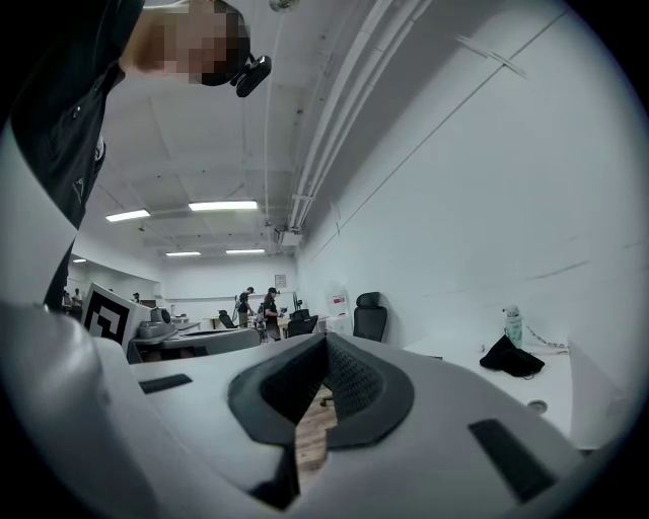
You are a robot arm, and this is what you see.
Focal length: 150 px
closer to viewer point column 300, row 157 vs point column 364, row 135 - Point column 364, row 135
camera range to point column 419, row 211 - 1.05 m
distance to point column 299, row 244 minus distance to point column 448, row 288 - 4.52 m
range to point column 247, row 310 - 4.67 m
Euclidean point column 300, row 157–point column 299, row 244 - 3.40 m
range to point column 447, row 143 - 0.72 m
